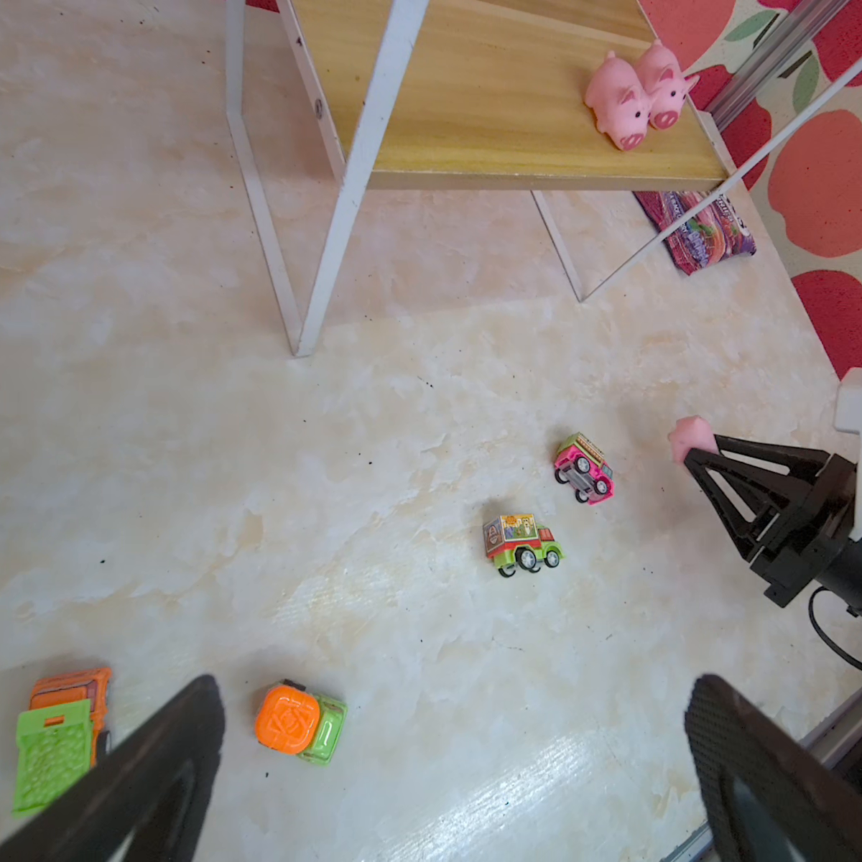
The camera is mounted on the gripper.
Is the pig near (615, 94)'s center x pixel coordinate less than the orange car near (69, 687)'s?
No.
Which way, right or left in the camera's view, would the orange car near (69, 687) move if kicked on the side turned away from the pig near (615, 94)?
Right.
